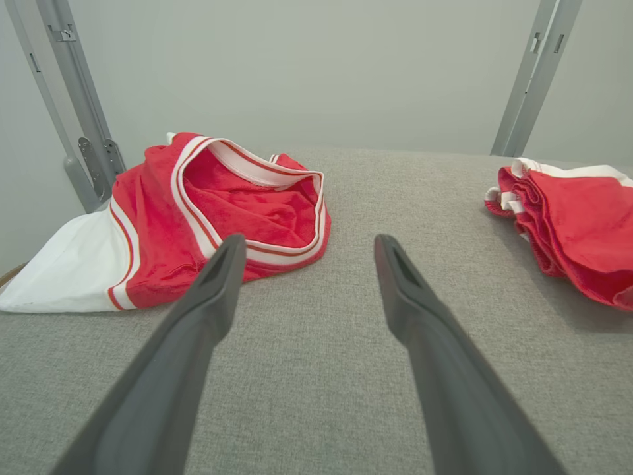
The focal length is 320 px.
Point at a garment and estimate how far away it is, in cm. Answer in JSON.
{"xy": [122, 259], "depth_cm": 25.6}
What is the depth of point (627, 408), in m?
0.174
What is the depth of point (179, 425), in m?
0.064
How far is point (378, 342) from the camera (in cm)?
21.1
